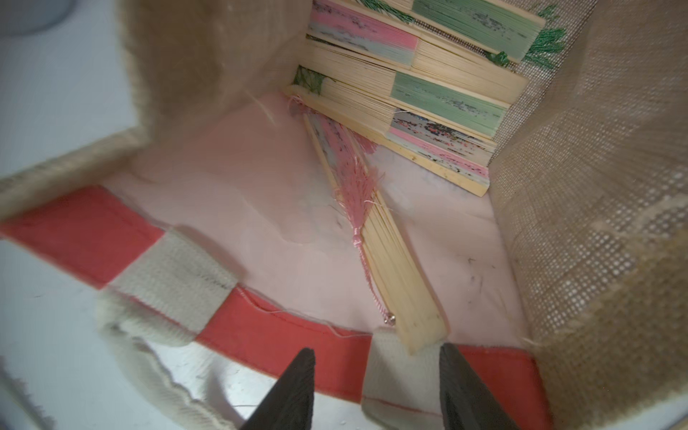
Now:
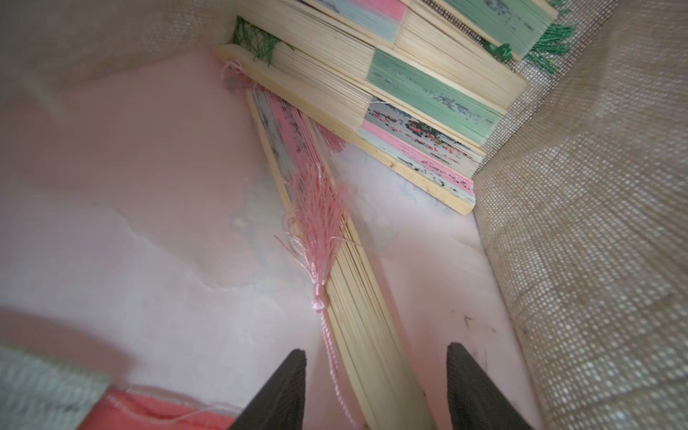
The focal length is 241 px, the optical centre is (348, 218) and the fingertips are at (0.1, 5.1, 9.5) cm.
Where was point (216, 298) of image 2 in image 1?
[289, 248]
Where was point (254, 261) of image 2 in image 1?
[312, 229]
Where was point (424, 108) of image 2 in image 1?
[438, 111]
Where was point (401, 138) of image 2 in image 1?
[421, 138]
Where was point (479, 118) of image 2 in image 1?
[487, 114]
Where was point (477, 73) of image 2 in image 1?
[481, 78]
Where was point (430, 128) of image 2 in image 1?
[445, 127]
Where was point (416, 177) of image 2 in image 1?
[434, 166]
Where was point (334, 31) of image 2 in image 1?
[365, 64]
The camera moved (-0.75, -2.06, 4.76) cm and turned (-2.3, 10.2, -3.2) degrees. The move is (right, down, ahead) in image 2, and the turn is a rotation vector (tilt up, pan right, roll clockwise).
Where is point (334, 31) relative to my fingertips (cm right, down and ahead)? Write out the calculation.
Same point in image 1: (365, 64)
Lens distortion: small, but non-square pixels can throw off triangulation
Estimated depth ≈ 18.2 cm
Right of the camera ≈ -1.0 cm
Down from the camera ≈ -13.2 cm
Offset = (right, down, depth) - fingertips = (-1.0, -13.2, 18.2) - (0.1, 5.1, 9.5) = (-1.1, -18.3, 8.7) cm
Would closing now pinch that exact spot? no
